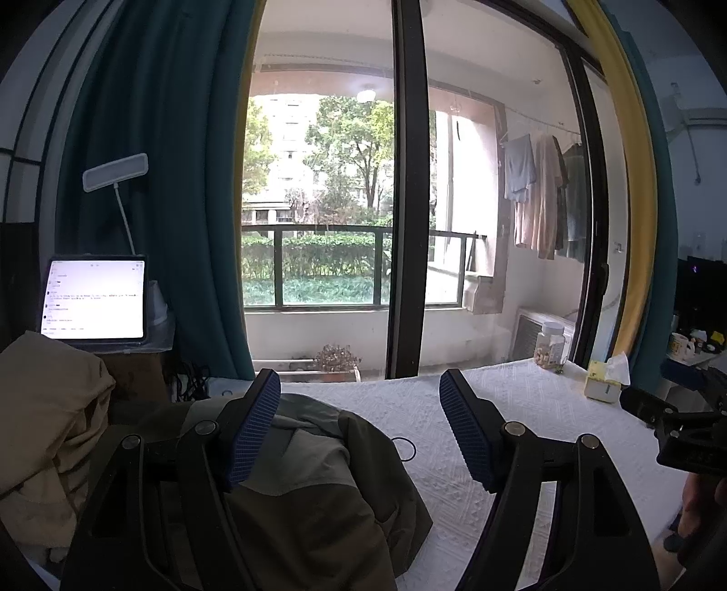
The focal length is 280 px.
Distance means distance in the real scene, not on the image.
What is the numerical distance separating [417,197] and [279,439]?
538 mm

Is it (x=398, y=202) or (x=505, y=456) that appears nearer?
(x=505, y=456)

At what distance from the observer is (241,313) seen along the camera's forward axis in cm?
50.1

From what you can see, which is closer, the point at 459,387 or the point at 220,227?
the point at 459,387

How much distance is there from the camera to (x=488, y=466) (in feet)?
0.21

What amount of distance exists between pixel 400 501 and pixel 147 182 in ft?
2.19

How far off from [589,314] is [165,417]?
4.024 ft

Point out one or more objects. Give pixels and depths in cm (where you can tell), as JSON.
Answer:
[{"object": "white textured tabletop", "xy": [523, 409], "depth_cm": 43.6}, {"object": "lit tablet", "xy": [96, 300]}, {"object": "olive-green jacket", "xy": [314, 491], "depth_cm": 21.3}]

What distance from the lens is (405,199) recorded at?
584 millimetres

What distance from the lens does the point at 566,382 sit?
1.614 ft

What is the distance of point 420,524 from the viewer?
8.72 inches

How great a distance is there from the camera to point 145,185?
15.80 inches

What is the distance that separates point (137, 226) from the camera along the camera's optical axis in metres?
0.42

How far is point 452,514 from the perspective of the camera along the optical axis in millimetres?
244

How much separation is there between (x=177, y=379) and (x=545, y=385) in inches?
31.16

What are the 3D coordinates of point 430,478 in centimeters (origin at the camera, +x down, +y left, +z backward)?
(24.1, -9.5, -31.0)

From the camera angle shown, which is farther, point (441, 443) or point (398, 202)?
point (398, 202)

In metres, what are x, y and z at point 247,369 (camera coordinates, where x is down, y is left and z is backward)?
(0.148, 0.233, -0.536)
